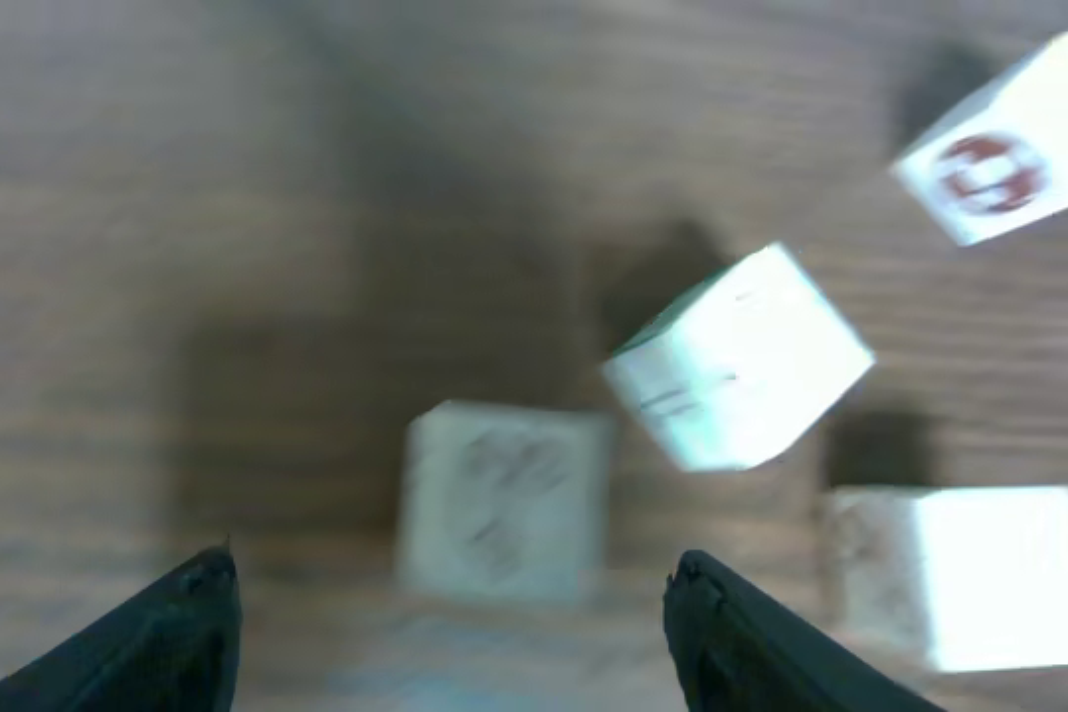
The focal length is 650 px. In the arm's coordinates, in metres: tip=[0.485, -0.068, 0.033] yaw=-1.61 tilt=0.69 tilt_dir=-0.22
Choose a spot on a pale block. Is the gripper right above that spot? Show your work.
Pale block: pixel (499, 493)
Going straight down, the gripper lands at: (440, 575)
Error right in the image ≈ 0.009 m
Error up in the image ≈ 0.014 m
Image right, in the arm's axes = (cos(yaw), sin(yaw)) = (cos(-1.61), sin(-1.61)) = (-0.039, -0.999)
Image up, in the arm's axes = (-sin(yaw), cos(yaw)) = (0.999, -0.039)
Move = error right * image right + error up * image up = 0.009 * (-0.039, -0.999) + 0.014 * (0.999, -0.039) = (0.014, -0.010) m
New position = tip + move = (0.485, -0.068) + (0.014, -0.010) = (0.499, -0.078) m
Length of the move = sqrt(0.014^2 + (-0.010)^2) = 0.017 m
Lined up (within 0.02 m)? 0.017 < 0.02, so yes
